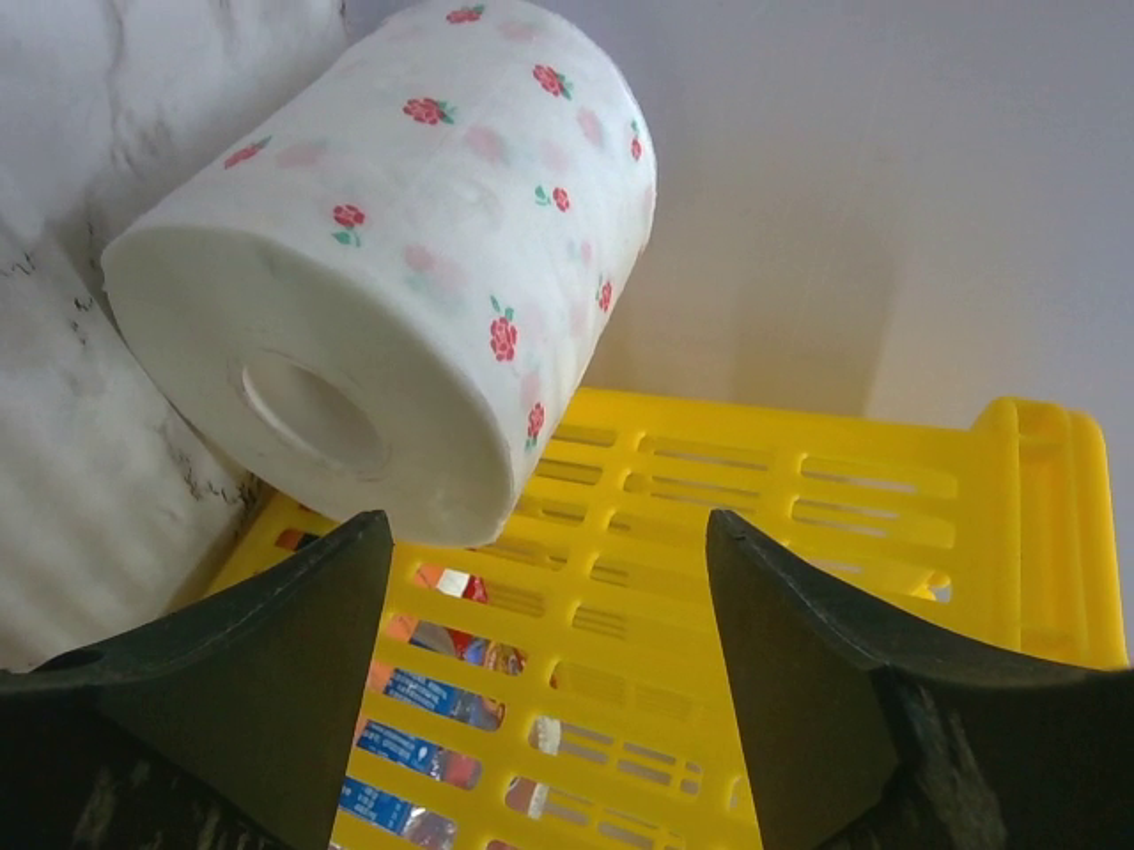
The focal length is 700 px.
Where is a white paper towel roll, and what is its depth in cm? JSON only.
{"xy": [372, 300], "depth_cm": 12.7}
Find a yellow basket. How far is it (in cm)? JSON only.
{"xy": [978, 530], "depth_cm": 18.2}
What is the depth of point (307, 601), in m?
0.100
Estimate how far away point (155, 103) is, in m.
0.162
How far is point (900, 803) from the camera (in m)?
0.064
